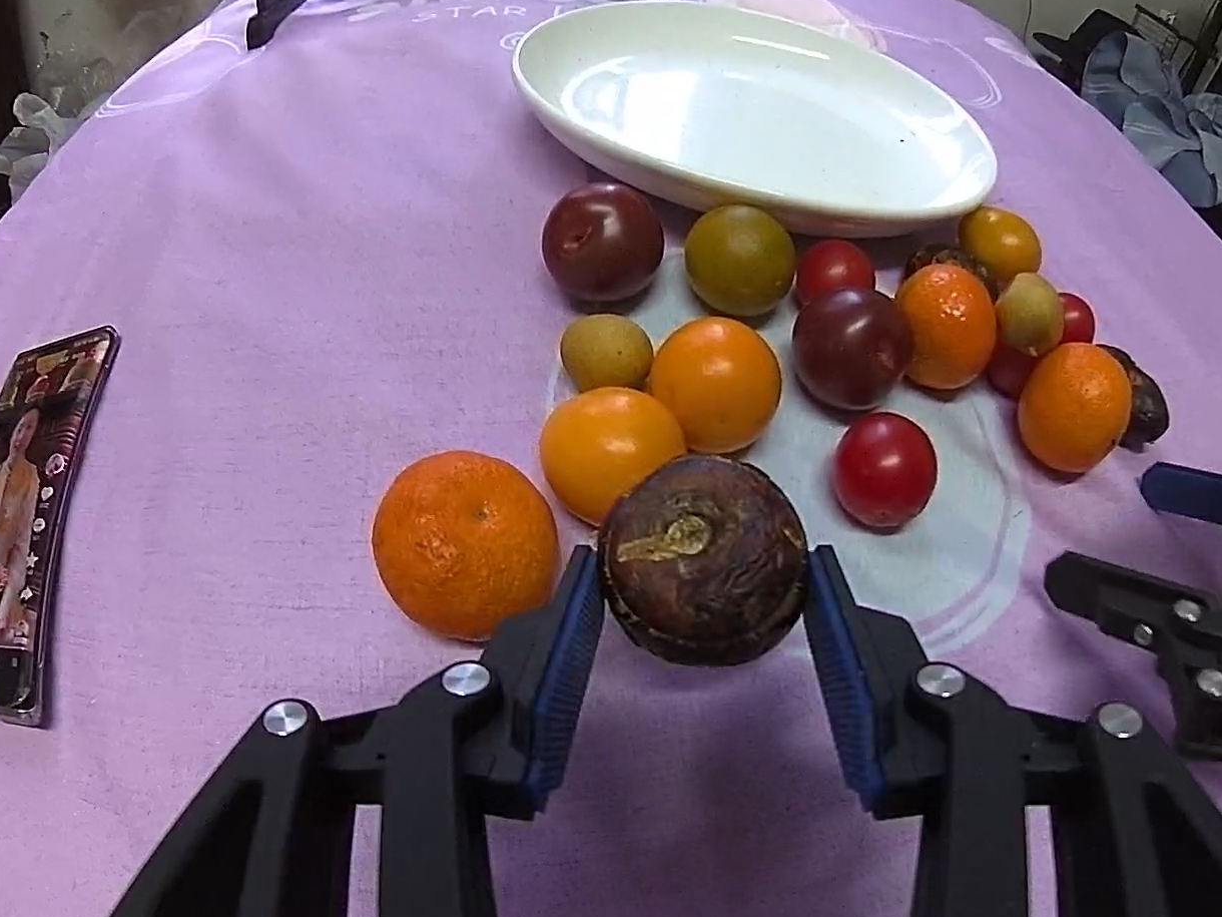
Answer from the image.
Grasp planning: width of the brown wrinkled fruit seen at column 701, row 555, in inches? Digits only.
1.5
